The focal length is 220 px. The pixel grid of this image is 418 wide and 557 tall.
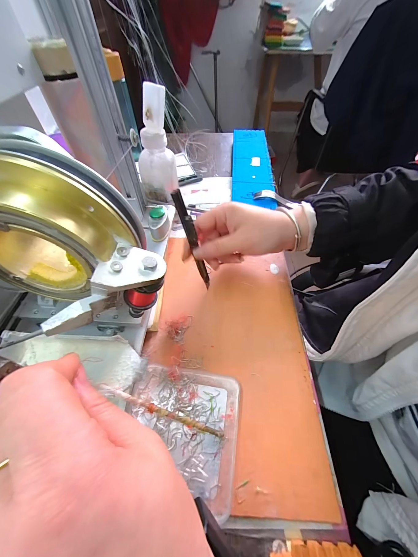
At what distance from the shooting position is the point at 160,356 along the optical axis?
0.834ft

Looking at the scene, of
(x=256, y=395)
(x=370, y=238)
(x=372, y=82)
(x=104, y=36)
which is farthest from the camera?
(x=372, y=82)

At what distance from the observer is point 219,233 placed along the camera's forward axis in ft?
0.922

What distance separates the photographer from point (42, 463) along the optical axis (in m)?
0.071

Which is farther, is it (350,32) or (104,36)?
(350,32)

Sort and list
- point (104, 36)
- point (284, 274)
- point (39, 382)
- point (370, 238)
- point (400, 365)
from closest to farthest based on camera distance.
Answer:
point (39, 382), point (400, 365), point (370, 238), point (284, 274), point (104, 36)

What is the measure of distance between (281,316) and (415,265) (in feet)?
0.510

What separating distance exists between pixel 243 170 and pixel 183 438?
0.467 m

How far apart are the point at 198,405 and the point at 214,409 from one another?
0.64 inches

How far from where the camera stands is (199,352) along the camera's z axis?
0.838 ft

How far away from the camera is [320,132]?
1.080 metres

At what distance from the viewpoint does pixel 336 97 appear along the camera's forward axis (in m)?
0.895

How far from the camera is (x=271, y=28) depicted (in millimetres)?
1010

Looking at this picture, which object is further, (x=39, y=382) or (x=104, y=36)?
(x=104, y=36)

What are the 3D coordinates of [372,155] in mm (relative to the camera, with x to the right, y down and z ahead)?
(745, -561, 1012)

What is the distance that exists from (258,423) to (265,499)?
0.169ft

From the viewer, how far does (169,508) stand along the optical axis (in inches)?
3.39

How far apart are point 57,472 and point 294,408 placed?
0.686ft

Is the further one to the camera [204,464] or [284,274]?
[284,274]

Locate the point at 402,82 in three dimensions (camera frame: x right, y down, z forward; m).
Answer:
(0.678, -0.686, 0.778)

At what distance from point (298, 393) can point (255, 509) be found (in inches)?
3.93

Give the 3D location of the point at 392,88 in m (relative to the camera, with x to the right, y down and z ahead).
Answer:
(0.660, -0.684, 0.798)

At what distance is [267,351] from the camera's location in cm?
25.6
